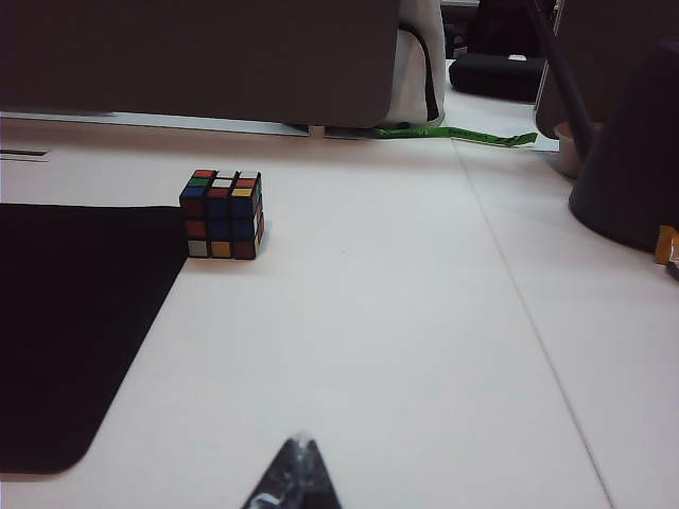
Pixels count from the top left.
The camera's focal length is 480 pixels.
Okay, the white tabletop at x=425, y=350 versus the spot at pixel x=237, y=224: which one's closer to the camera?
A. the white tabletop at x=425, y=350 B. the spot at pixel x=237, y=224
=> A
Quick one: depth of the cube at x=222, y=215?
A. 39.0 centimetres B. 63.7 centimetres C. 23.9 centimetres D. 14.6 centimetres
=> A
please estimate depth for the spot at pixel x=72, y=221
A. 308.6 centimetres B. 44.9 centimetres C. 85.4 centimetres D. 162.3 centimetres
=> B
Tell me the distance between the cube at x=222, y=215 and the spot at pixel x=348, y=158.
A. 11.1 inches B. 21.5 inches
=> A
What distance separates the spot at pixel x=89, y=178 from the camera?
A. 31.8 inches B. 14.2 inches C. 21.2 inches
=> C
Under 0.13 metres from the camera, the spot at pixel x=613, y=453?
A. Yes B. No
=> B
